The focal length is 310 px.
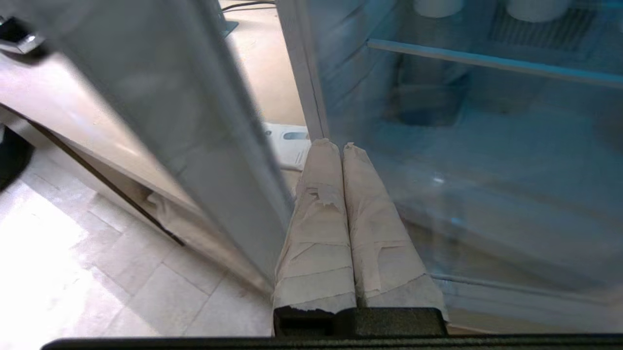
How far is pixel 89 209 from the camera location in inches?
59.81

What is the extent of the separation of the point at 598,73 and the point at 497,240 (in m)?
0.181

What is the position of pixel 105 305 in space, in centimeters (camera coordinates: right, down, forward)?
(-81.7, 50.9, 124.9)

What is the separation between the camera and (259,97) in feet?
2.160

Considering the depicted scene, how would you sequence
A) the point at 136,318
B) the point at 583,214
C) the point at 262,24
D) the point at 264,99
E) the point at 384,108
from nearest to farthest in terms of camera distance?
the point at 583,214, the point at 384,108, the point at 264,99, the point at 262,24, the point at 136,318

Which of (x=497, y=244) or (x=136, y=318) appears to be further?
(x=136, y=318)

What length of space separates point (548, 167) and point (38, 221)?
2.023m

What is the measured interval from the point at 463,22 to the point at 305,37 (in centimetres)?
19.3

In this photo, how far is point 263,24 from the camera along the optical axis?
0.864m

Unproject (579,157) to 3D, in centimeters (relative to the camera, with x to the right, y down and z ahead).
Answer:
(32.5, -2.3, 38.3)

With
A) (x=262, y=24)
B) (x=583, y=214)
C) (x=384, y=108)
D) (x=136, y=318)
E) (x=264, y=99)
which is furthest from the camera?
(x=136, y=318)

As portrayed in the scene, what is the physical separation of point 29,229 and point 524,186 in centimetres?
202.1

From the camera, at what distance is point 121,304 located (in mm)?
1236

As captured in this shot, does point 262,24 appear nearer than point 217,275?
Yes

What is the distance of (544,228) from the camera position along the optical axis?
0.341m

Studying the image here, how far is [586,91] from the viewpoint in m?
0.372

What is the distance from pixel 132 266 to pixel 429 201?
1.329m

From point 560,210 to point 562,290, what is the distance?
8.8 centimetres

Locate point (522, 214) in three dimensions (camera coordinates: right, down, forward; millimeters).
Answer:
(236, 43, 355)

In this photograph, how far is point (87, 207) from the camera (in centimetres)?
152.8

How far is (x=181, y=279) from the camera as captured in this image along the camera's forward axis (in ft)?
4.070

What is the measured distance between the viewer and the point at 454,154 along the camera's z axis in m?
0.420

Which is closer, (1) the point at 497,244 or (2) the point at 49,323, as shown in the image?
(1) the point at 497,244
